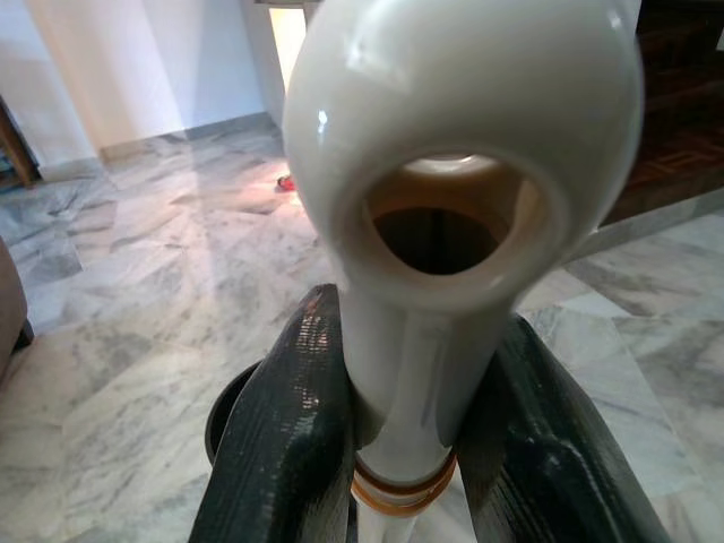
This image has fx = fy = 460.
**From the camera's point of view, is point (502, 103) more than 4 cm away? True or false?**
True.

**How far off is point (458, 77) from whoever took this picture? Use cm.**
Around 5.0 cm.

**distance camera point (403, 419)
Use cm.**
Around 6.8 cm.

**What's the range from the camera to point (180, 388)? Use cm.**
Around 114.0 cm.

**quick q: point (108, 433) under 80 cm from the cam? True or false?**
False.

